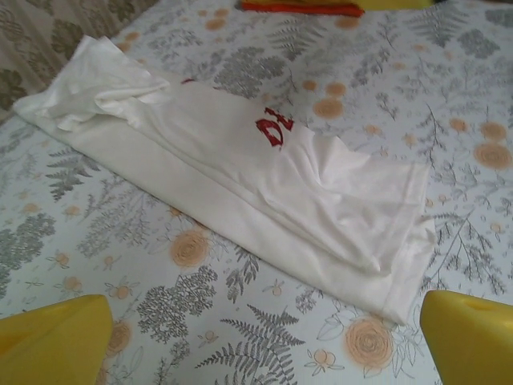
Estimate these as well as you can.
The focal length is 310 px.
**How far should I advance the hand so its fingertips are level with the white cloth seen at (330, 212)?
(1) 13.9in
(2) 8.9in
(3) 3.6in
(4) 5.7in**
(2)

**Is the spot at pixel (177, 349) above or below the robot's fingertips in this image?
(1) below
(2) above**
(1)

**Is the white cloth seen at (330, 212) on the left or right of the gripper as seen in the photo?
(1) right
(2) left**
(1)

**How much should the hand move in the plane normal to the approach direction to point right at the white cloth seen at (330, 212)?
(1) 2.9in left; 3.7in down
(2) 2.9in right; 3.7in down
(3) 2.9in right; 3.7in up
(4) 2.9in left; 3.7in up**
(2)

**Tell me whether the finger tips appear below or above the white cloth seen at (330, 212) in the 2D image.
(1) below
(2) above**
(1)

